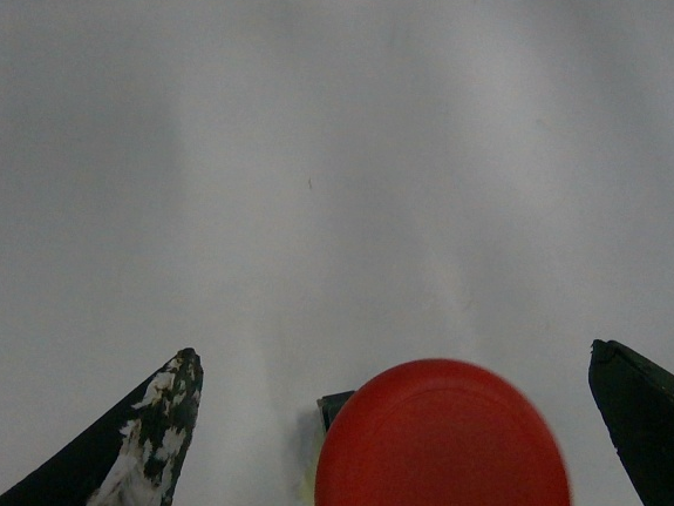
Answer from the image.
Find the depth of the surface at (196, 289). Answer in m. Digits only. 0.146
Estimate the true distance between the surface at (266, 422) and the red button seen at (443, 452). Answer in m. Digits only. 0.074
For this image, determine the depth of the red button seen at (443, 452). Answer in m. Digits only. 0.071
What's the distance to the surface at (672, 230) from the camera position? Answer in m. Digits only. 0.169
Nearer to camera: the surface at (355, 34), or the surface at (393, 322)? surface at (393, 322)
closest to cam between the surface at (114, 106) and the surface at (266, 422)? surface at (266, 422)
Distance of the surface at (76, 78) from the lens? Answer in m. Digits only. 0.170
